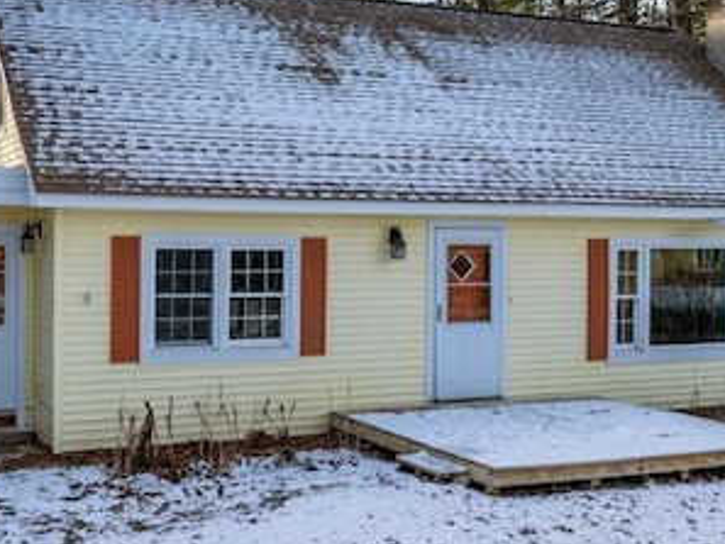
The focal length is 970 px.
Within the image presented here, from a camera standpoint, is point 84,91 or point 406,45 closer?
point 84,91

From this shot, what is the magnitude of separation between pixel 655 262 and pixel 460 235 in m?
2.73

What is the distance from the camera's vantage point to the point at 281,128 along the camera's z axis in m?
10.7

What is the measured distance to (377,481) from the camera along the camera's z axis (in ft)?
27.9

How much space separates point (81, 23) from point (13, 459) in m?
5.34

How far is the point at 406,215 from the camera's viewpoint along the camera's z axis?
10.7 meters

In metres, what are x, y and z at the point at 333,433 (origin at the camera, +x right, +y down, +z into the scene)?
(-0.33, 1.70, 10.37)

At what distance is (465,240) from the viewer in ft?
36.7

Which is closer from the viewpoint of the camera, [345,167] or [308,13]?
[345,167]

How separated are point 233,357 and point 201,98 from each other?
9.75 ft

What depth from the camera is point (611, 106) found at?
1367cm

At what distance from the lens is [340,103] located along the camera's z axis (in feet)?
37.8

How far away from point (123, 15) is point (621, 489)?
776 cm

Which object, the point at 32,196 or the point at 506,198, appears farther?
the point at 506,198

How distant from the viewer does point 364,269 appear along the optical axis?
1061cm

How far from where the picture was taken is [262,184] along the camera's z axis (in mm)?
9781

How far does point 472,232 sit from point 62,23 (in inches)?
211

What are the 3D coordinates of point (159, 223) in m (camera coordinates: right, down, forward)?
(-2.03, -0.49, 9.55)

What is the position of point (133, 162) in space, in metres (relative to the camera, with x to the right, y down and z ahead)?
(-2.26, -1.08, 9.37)

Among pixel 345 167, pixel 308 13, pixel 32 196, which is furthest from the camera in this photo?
pixel 308 13

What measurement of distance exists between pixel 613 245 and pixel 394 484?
5.01 metres

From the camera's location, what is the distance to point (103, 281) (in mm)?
9234

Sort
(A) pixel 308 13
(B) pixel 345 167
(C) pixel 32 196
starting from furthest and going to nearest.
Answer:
(A) pixel 308 13
(B) pixel 345 167
(C) pixel 32 196
